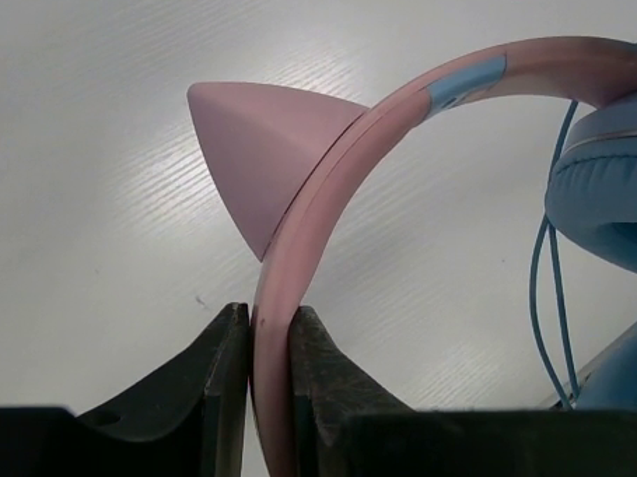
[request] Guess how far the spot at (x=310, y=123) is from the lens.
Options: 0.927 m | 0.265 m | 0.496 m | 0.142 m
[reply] 0.142 m
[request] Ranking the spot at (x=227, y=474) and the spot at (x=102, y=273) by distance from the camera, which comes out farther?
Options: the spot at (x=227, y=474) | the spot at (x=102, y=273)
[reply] the spot at (x=102, y=273)
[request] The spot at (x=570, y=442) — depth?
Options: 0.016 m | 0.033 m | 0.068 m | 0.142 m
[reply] 0.033 m
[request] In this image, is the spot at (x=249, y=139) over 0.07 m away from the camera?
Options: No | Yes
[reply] Yes
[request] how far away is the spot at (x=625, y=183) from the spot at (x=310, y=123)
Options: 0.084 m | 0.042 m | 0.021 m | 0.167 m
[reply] 0.084 m
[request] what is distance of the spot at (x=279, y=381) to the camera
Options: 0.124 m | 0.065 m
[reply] 0.124 m
